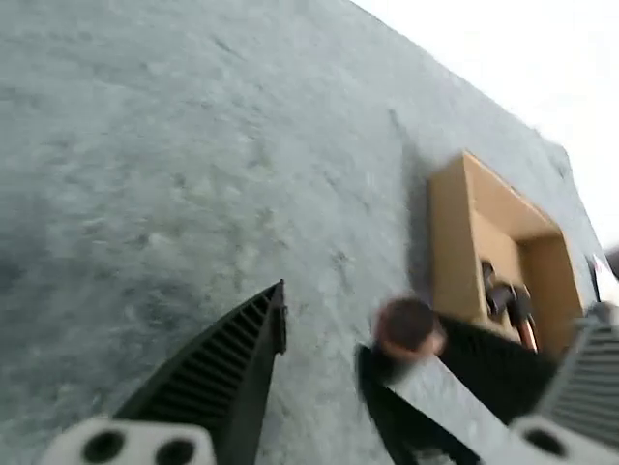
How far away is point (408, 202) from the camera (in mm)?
336

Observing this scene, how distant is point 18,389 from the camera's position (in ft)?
0.476

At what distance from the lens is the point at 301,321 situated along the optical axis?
8.99 inches

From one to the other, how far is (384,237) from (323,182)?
0.189ft

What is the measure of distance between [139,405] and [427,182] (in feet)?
1.055

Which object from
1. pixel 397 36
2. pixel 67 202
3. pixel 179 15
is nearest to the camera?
pixel 67 202

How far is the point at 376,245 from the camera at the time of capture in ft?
0.954

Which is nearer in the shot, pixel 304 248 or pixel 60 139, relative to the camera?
pixel 60 139

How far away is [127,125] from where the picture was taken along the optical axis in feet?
0.696

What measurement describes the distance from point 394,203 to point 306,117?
90 millimetres

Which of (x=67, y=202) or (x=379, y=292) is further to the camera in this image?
(x=379, y=292)

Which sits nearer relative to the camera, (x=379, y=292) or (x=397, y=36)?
(x=379, y=292)

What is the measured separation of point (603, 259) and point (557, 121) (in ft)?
0.718

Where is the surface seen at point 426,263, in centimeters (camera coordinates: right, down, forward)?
(8.5, 2.1, 31.7)

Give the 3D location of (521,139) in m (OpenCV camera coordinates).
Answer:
(0.273, -0.121, 0.562)

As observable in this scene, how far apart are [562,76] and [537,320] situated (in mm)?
367

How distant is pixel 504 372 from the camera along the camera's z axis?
0.135 meters

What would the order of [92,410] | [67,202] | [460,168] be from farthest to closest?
[460,168], [67,202], [92,410]

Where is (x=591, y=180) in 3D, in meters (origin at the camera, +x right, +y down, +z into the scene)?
(0.530, -0.100, 0.819)

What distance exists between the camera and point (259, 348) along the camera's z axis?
0.108 metres

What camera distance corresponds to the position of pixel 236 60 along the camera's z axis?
28.2 cm

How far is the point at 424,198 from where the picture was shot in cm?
35.3

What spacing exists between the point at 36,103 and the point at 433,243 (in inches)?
10.37
